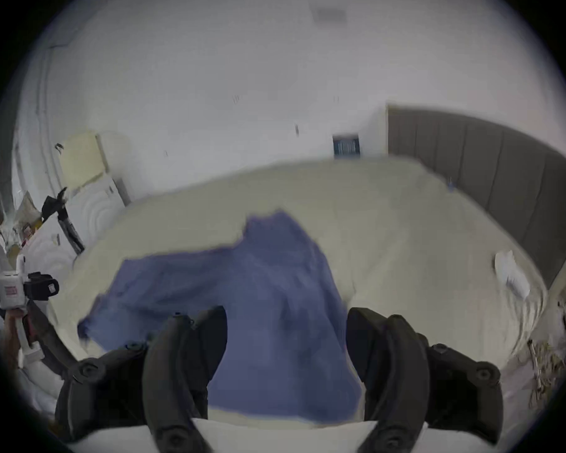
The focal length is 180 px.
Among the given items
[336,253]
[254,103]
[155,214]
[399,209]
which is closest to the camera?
[336,253]

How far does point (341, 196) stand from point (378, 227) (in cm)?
19.3

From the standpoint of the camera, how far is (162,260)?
1.399 ft

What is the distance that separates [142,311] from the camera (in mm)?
284

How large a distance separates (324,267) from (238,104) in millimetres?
1087

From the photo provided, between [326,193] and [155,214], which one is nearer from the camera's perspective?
[326,193]

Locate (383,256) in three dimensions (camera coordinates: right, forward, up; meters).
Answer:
(0.208, 0.326, -0.061)

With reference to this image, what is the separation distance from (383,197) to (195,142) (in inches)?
46.45

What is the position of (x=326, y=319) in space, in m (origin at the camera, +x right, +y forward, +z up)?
(0.056, 0.203, -0.119)

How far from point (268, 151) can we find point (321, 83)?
21.99 inches

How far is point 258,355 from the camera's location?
0.218 meters

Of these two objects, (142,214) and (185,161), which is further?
(185,161)

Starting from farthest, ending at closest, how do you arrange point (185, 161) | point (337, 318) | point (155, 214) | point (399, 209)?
point (185, 161) > point (155, 214) > point (399, 209) > point (337, 318)

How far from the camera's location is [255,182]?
2.748ft

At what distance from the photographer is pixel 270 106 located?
0.930 metres

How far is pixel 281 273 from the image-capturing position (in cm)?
33.6

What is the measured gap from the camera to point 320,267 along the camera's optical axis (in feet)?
1.082

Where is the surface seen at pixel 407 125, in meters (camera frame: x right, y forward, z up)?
(0.639, 0.671, 0.529)

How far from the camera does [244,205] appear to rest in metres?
0.634

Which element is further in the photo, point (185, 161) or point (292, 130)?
point (185, 161)

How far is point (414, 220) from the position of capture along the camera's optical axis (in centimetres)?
38.0

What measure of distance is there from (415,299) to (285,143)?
107.7 cm

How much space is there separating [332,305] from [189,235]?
48.4cm
